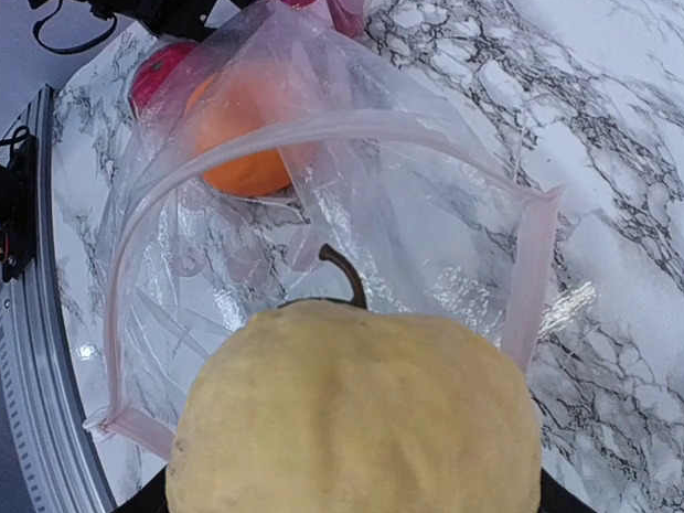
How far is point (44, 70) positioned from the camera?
40.1cm

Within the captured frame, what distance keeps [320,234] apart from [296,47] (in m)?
0.107

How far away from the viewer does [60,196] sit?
0.308 metres

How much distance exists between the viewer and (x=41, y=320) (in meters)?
0.271

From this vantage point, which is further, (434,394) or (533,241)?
(533,241)

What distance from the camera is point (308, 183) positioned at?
0.686ft

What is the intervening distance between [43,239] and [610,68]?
0.496 meters

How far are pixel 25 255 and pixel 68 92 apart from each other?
230 millimetres

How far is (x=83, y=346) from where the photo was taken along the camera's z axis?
0.804 feet

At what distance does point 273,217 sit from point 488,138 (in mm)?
132

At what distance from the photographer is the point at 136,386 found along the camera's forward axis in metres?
0.220

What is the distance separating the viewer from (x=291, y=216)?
8.56 inches

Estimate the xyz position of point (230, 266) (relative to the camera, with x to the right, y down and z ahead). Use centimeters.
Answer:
(-6.7, 0.6, 22.1)

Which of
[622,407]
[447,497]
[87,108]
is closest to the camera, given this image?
[447,497]

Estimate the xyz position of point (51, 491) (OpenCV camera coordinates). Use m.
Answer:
(-0.257, 0.209, 0.222)

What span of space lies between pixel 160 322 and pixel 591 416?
253 millimetres

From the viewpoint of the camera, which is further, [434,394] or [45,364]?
[45,364]

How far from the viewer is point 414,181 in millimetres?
202

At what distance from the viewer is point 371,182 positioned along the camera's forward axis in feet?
0.678

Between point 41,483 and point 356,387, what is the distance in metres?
0.375

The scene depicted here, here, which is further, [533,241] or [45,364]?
[45,364]

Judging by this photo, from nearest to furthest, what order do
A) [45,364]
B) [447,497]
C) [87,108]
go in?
[447,497]
[45,364]
[87,108]

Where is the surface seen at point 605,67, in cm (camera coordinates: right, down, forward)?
(17.0, -12.1, 18.4)
